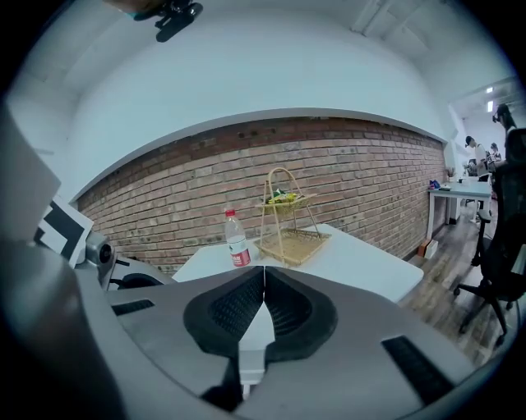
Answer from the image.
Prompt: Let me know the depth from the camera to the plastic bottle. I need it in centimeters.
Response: ~39.1cm

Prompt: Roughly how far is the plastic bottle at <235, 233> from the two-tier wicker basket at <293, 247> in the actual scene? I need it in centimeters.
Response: ~23.7cm

